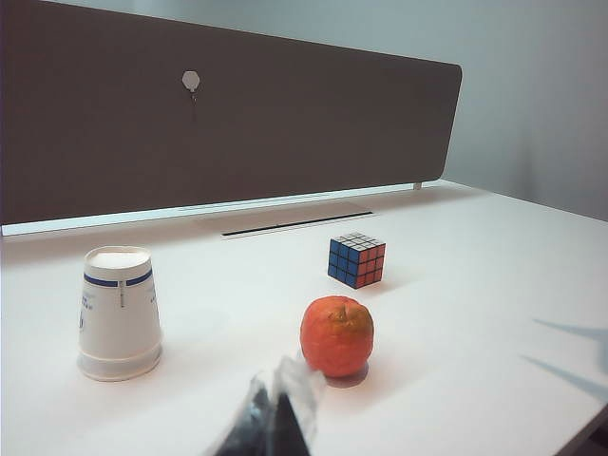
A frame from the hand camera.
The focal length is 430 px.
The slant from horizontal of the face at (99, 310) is 84 deg.
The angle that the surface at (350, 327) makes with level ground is 52 deg.
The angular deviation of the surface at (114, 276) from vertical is 6 deg.
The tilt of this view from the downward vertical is 71 deg.
